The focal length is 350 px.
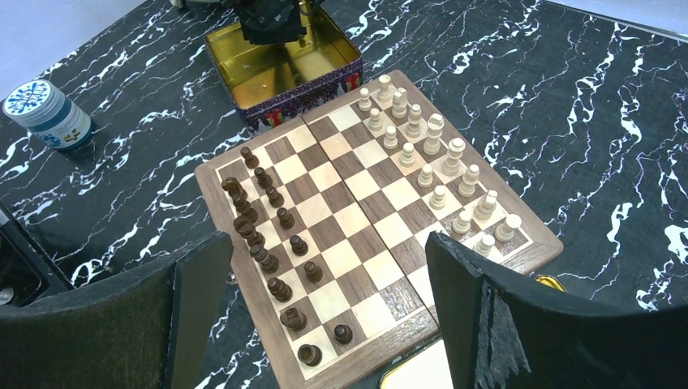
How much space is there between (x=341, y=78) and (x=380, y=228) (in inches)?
7.87

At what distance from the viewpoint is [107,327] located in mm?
71

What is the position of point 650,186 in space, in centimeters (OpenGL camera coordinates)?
(32.3, 1.2, -36.8)

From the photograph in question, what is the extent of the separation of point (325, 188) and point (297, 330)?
5.77 inches

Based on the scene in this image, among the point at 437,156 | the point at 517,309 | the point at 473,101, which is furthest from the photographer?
the point at 473,101

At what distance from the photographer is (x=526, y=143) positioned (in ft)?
1.345

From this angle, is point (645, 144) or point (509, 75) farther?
point (509, 75)

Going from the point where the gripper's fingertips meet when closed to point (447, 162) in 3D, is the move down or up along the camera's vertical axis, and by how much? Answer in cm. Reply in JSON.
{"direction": "up", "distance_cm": 5.5}

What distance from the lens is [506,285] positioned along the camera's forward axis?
0.281 ft

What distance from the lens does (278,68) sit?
50.6 cm

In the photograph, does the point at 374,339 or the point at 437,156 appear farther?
the point at 437,156

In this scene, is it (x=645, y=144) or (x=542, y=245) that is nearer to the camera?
(x=542, y=245)

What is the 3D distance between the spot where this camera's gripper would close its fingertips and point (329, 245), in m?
0.203

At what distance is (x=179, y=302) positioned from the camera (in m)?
0.102

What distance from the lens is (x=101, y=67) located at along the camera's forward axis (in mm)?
565

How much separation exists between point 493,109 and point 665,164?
18.9cm

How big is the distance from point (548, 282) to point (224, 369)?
301 millimetres

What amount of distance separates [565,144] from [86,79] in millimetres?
698

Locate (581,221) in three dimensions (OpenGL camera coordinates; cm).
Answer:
(24.3, -2.4, -35.9)

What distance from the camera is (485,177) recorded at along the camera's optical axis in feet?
1.202

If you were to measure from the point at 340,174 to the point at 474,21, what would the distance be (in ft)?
1.104

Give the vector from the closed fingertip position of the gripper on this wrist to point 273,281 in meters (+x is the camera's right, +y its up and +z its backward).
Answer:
(-0.053, -0.053, -0.150)

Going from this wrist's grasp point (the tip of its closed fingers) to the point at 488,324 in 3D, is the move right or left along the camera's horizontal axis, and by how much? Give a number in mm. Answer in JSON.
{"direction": "right", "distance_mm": 44}

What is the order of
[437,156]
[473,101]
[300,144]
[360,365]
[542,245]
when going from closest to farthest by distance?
[360,365] < [542,245] < [437,156] < [300,144] < [473,101]

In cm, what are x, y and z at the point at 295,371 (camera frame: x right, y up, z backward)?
(-4.2, -14.8, -29.9)

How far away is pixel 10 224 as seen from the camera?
1.439ft

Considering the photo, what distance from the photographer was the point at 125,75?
548 millimetres
